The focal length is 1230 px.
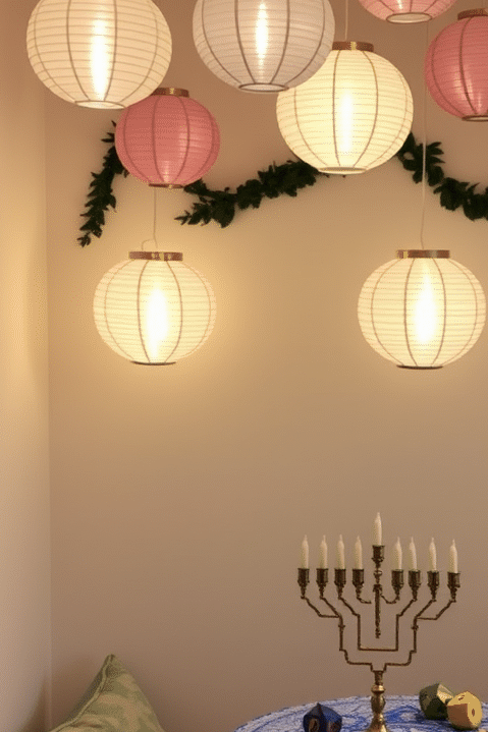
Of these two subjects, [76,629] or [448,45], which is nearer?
[448,45]

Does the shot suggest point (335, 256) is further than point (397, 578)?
Yes

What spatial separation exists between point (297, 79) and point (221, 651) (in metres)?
2.15

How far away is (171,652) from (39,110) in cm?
164

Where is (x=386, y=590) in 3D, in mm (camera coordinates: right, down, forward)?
(427, 675, 3640)

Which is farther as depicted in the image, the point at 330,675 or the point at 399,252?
the point at 330,675

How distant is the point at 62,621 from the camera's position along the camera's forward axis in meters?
3.74

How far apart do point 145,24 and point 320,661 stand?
209 centimetres

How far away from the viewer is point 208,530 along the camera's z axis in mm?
3680

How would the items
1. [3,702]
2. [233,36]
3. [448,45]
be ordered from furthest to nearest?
[3,702] → [448,45] → [233,36]

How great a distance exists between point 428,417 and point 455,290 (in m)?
0.74

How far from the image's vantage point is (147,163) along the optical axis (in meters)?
3.01

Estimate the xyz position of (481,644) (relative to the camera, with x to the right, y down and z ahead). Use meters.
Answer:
(0.70, 0.83, 3.57)

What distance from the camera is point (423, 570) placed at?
11.5ft

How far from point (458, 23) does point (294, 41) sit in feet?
2.56

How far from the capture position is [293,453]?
3641 millimetres

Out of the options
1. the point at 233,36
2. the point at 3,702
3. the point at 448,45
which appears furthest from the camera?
the point at 3,702

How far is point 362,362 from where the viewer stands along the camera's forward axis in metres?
3.59

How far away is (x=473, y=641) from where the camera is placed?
357cm

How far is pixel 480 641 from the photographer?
3569 mm

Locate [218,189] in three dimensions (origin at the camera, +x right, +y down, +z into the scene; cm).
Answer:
(-7, -52, 363)

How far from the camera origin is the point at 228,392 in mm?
3653

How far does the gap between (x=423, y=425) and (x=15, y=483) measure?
46.1 inches
